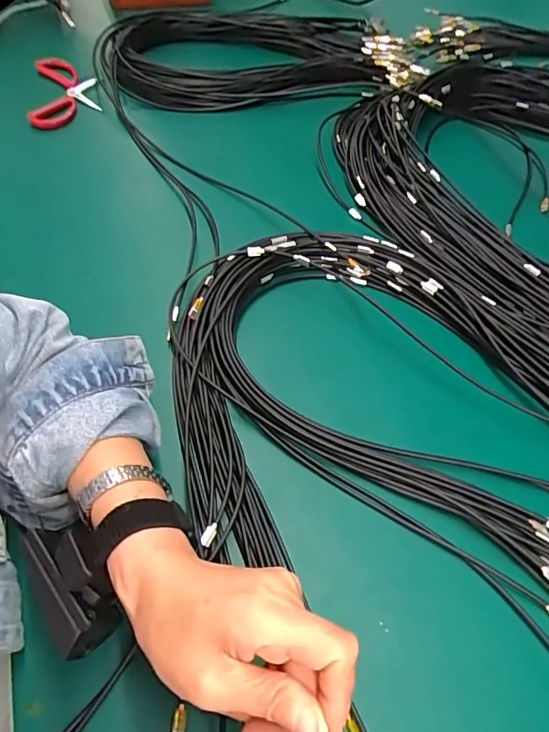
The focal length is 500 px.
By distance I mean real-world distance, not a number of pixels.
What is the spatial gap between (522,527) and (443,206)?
35.6 centimetres

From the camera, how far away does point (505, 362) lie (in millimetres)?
476

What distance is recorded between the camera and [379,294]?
52.9 centimetres

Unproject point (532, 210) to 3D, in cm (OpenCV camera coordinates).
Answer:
(32.1, -19.3, 63.4)

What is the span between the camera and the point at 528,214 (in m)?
0.63

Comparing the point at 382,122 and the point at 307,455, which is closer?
the point at 307,455

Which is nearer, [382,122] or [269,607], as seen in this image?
[269,607]

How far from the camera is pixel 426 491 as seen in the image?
40.1 cm

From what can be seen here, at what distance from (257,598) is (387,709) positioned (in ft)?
0.66

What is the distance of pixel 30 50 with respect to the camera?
0.80 metres

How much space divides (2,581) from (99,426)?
0.344 feet

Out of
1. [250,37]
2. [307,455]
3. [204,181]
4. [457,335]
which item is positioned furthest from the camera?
[250,37]

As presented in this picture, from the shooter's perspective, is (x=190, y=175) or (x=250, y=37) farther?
(x=250, y=37)

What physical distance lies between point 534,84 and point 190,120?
512 millimetres

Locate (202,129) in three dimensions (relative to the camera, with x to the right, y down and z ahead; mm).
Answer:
(-107, -351, 753)

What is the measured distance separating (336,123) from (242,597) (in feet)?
2.06

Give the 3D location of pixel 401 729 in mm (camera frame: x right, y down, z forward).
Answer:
(85, 243, 336)

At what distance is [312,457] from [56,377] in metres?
0.20

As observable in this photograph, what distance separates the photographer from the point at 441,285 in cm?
50.9

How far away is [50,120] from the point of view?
0.68 meters

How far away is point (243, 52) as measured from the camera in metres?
0.83

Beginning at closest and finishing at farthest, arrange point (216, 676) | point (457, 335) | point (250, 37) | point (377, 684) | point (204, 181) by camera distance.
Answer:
point (216, 676) < point (377, 684) < point (457, 335) < point (204, 181) < point (250, 37)

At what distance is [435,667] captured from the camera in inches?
13.74
